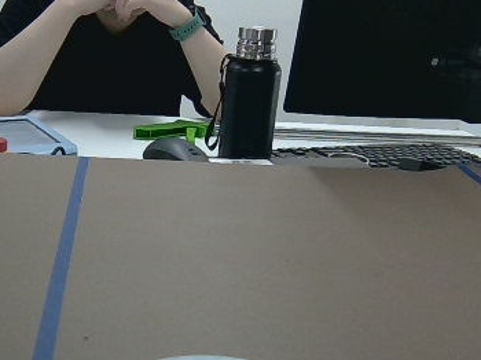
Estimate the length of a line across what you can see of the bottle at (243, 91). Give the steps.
Real span ≈ 6.7 cm
Opposite edges: (224, 90), (278, 95)
Span in pixels = √((278 − 224)² + (95 − 90)²) = 54 px
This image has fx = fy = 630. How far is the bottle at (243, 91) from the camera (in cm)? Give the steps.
Distance = focal length × real span ÷ span in pixels = 630 × 6.7 ÷ 54 = 78.2 cm
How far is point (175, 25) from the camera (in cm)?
112.8
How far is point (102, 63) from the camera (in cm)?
128.2
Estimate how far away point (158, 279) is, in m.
0.404
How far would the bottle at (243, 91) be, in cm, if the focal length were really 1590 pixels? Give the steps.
Distance = focal length × real span ÷ span in pixels = 1590 × 6.7 ÷ 54 = 197.3 cm
